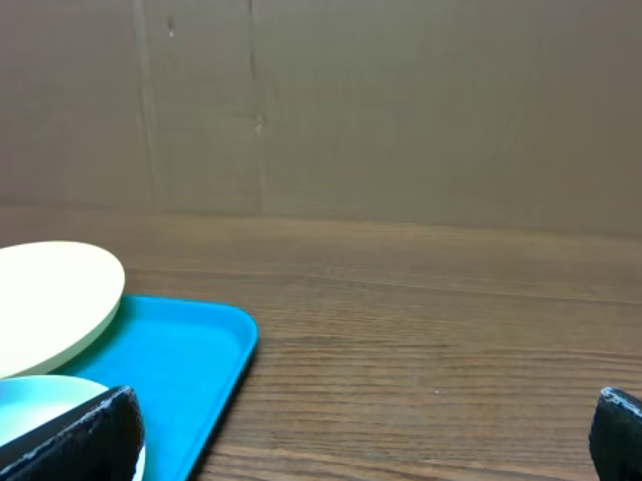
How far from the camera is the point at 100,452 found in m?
0.085

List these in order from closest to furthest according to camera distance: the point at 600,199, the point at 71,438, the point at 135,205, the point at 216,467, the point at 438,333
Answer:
the point at 71,438 → the point at 216,467 → the point at 438,333 → the point at 600,199 → the point at 135,205

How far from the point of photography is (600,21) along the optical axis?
485 millimetres

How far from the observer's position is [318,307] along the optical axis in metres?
0.442

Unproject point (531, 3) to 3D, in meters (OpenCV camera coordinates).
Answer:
(0.229, -0.259, 0.491)

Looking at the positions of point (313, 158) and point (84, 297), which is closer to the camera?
point (84, 297)

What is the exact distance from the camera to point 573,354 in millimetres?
371

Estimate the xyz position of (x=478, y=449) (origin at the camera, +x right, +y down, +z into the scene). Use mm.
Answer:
(101, 134, 292)

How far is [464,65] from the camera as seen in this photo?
20.84 inches

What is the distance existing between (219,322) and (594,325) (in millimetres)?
336

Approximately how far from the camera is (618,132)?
528 millimetres

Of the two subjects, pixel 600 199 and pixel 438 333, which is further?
pixel 600 199

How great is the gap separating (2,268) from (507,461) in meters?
0.463

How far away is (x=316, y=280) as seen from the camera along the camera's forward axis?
19.28 inches

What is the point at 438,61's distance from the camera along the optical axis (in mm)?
532

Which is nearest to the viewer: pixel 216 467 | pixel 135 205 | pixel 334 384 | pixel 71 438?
pixel 71 438

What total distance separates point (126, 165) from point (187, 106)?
0.124 metres

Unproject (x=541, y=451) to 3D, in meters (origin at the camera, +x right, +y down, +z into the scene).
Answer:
(0.141, 0.135, 0.288)

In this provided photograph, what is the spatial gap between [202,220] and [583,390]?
1.572ft

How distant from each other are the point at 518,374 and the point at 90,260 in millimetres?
394

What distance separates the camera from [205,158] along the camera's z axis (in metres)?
0.630

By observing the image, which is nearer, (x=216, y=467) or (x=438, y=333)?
(x=216, y=467)

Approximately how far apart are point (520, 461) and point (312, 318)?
0.682 feet
